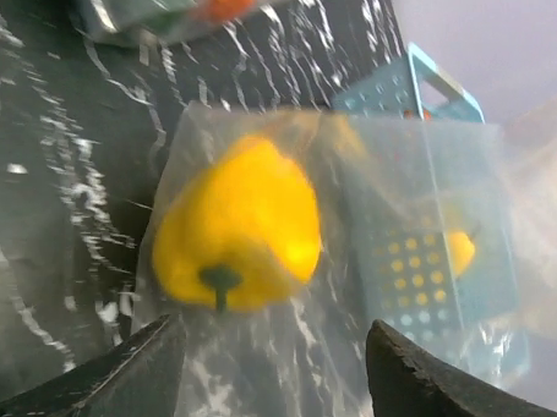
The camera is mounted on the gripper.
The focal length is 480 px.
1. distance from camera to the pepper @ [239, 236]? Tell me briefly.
Seen from the camera, the pepper @ [239, 236] lies at a depth of 20.2 centimetres.
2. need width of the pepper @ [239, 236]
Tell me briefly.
The width of the pepper @ [239, 236] is 8.6 centimetres.
